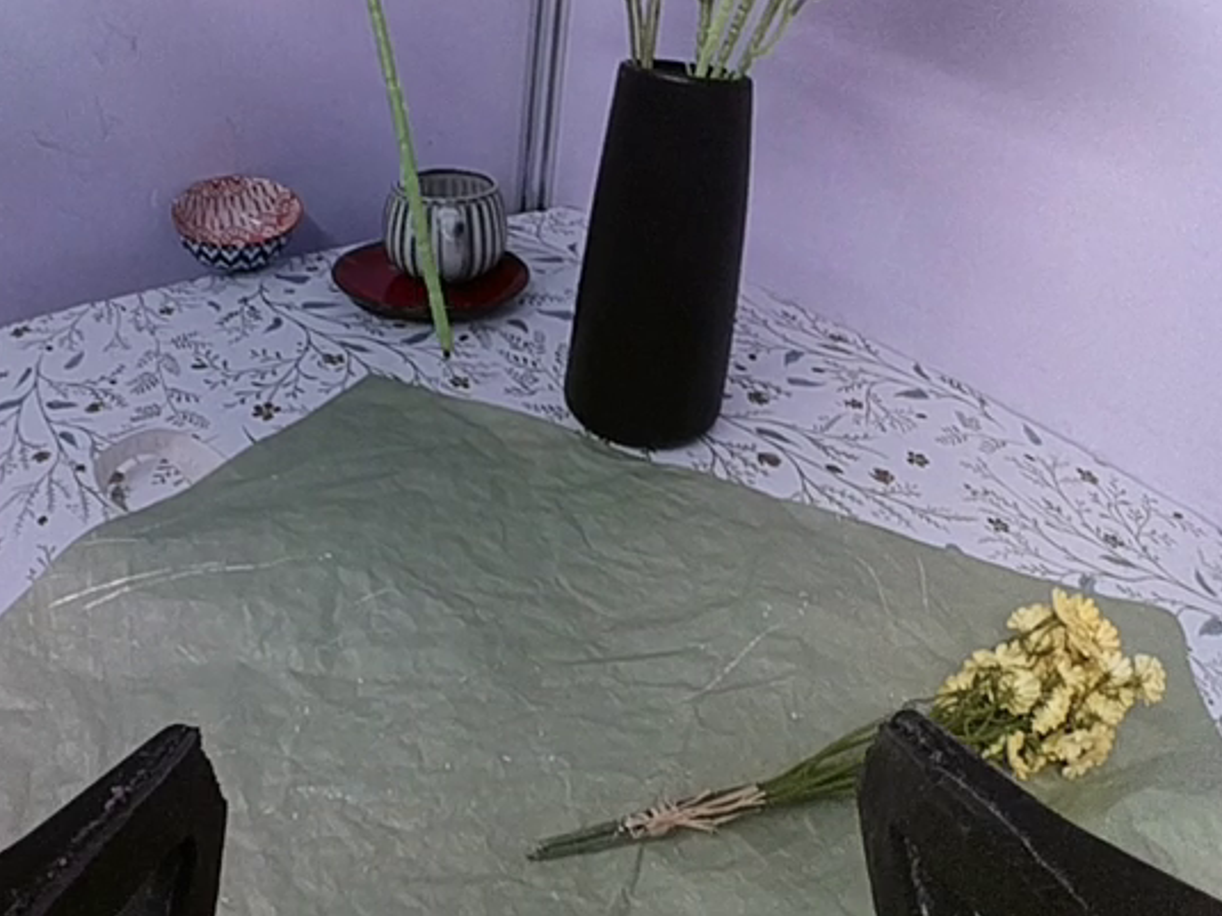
Input: If I pad the canvas so the small patterned bowl seen at <238, 215> ends up centred, which side needs no padding, right or left?
(A) right (B) left
Output: A
Input: Moving sideways, through which edge could the small patterned bowl seen at <238, 215> leave the frame only after the longer trip: right or left?
(A) right (B) left
Output: A
